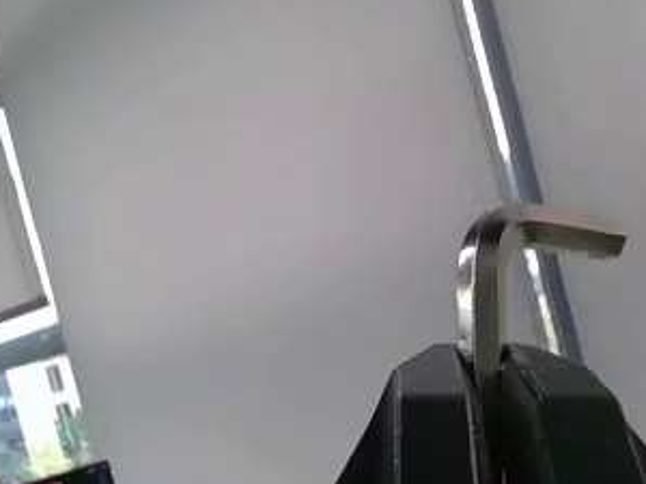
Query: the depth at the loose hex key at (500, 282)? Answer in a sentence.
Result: Measured from the camera, the loose hex key at (500, 282) is 9.3cm away.
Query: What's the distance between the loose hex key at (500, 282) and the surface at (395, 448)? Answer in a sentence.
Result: The real-world distance between the loose hex key at (500, 282) and the surface at (395, 448) is approximately 2.9cm.
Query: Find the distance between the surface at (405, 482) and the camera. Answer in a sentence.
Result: The scene depth at the surface at (405, 482) is 6.6cm.
